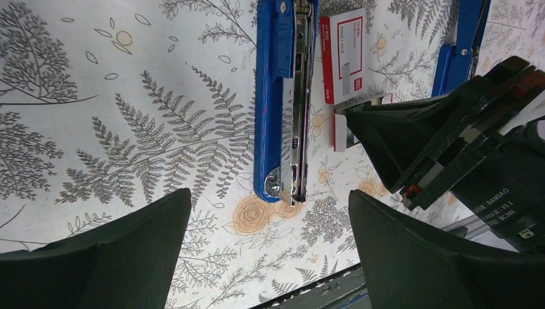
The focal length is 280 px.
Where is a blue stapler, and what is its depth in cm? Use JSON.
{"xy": [286, 16], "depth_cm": 17.3}
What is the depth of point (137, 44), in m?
0.151
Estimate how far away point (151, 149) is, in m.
0.175
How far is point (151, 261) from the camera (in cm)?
10.0
